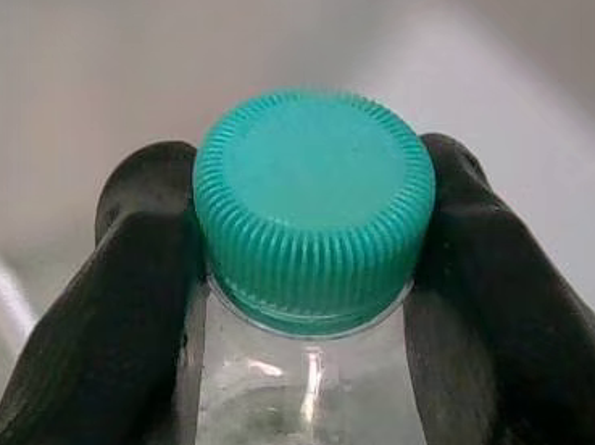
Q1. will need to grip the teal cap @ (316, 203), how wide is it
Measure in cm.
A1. I'd say 2.7cm.

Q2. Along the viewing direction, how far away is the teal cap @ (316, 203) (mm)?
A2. Close to 75mm.

